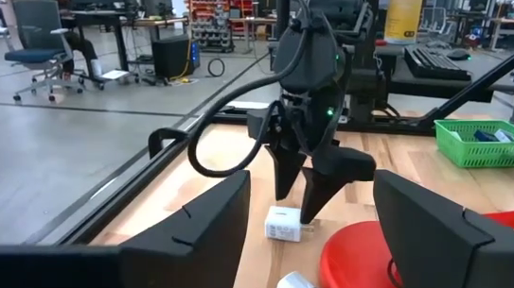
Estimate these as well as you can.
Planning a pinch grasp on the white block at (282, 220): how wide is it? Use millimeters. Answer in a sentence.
The white block at (282, 220) measures 42mm across.
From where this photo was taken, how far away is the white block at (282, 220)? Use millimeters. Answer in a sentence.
The z-distance from the camera to the white block at (282, 220) is 372mm.
